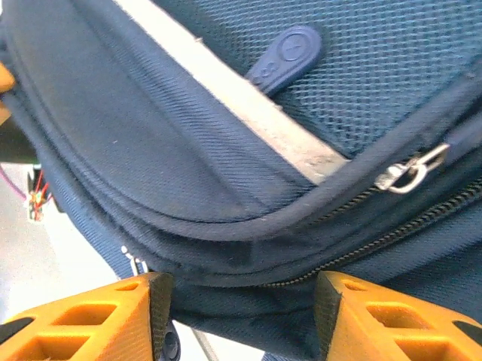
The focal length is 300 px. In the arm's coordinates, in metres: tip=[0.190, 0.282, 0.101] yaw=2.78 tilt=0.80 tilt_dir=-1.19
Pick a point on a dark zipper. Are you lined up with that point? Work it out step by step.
Dark zipper: at (471, 193)
Going straight down, the gripper lands at: (245, 291)
Gap right in the picture ≈ 0.059 m
Gap up in the picture ≈ 0.030 m
Picture right, in the arm's axes = (cos(yaw), sin(yaw)) = (cos(2.78), sin(2.78)) = (-0.935, 0.354)
Picture up, in the arm's axes = (-sin(yaw), cos(yaw)) = (-0.354, -0.935)
Move = gap right · picture right + gap up · picture up = 0.059 · (-0.935, 0.354) + 0.030 · (-0.354, -0.935) = (-0.066, -0.007) m
New position = tip + move = (0.190, 0.282) + (-0.066, -0.007) = (0.124, 0.275) m
Length of the move = √((-0.066)² + (-0.007)²) = 0.066 m
Lined up (within 0.02 m)? 0.066 ≥ 0.02, so no
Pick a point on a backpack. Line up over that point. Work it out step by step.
Backpack: at (243, 193)
Going straight down, the gripper lands at: (245, 291)
Gap right in the picture ≈ 0.010 m
Gap up in the picture ≈ 0.030 m
Picture right, in the arm's axes = (cos(yaw), sin(yaw)) = (cos(2.78), sin(2.78)) = (-0.935, 0.354)
Picture up, in the arm's axes = (-sin(yaw), cos(yaw)) = (-0.354, -0.935)
Move = gap right · picture right + gap up · picture up = 0.010 · (-0.935, 0.354) + 0.030 · (-0.354, -0.935) = (-0.020, -0.025) m
New position = tip + move = (0.190, 0.282) + (-0.020, -0.025) = (0.170, 0.257) m
Length of the move = √((-0.020)² + (-0.025)²) = 0.032 m
Lined up before the move (within 0.02 m)? 0.032 ≥ 0.02, so no
